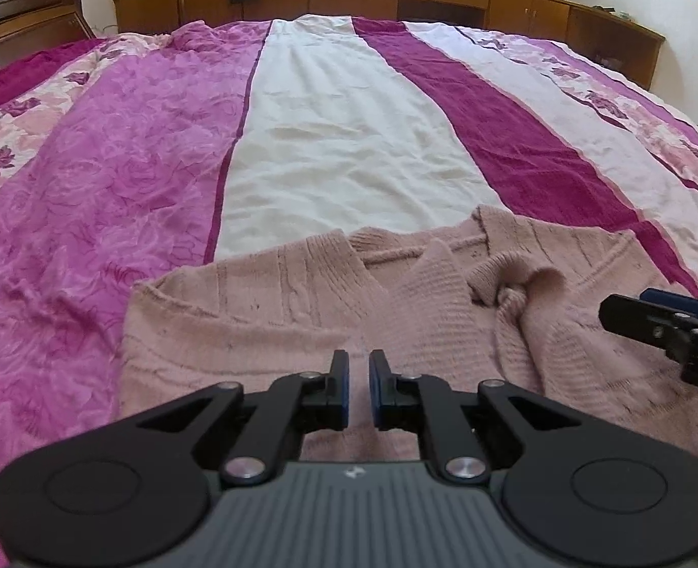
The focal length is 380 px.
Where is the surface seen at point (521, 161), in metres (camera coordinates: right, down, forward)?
(0.213, -0.150, 0.416)

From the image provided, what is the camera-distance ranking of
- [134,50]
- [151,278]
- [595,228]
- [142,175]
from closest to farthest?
[151,278]
[595,228]
[142,175]
[134,50]

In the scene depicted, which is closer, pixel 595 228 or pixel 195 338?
pixel 195 338

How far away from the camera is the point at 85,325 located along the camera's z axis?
0.771ft

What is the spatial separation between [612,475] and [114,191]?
1.487 feet

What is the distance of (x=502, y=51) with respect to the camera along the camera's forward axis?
2.980 feet

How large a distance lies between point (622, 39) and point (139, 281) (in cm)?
264.4

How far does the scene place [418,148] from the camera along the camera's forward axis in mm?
430

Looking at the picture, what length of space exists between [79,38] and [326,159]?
5.080 feet

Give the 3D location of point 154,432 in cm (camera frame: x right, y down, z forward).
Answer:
(-4.1, 3.2, 6.7)

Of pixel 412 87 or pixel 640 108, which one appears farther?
pixel 640 108

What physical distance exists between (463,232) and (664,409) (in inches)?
8.81

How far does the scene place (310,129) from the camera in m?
0.449

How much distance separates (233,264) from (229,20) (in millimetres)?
2139

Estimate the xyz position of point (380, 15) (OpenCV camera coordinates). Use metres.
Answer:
(0.182, -1.581, 1.822)

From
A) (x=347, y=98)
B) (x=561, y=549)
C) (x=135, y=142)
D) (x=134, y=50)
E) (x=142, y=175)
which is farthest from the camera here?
(x=134, y=50)

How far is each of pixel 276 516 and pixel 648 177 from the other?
2.002 ft

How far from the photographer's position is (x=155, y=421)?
0.074 m

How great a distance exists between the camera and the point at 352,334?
0.776 feet

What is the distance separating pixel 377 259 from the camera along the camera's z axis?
291mm

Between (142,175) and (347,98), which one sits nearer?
(142,175)

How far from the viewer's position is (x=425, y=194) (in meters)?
0.367

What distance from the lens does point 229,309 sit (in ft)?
0.840
